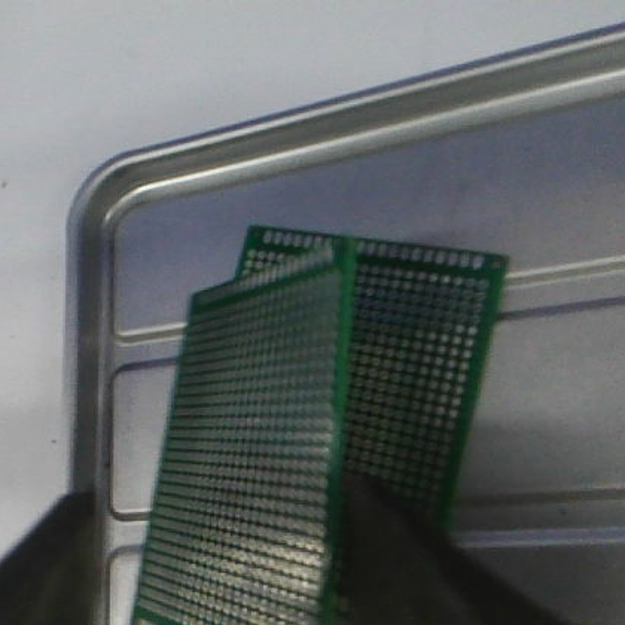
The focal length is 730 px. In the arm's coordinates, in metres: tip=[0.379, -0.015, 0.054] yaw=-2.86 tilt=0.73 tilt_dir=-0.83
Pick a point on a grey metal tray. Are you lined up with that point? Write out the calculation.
Grey metal tray: at (543, 156)
Spot straight below the gripper: (310, 542)
Gap right in the picture: about 0.058 m
Gap up in the picture: about 0.081 m
Picture right, in the arm's axes = (cos(yaw), sin(yaw)) = (cos(-2.86), sin(-2.86)) = (-0.961, -0.278)
Picture up, in the arm's axes = (-sin(yaw), cos(yaw)) = (0.278, -0.961)
Move = gap right * picture right + gap up * picture up = 0.058 * (-0.961, -0.278) + 0.081 * (0.278, -0.961) = (-0.033, -0.094) m
Goal = tip + move = (0.379, -0.015) + (-0.033, -0.094) = (0.346, -0.109) m
Length of the move = sqrt((-0.033)^2 + (-0.094)^2) = 0.100 m
Lined up (within 0.02 m)? 0.100 >= 0.02, so no
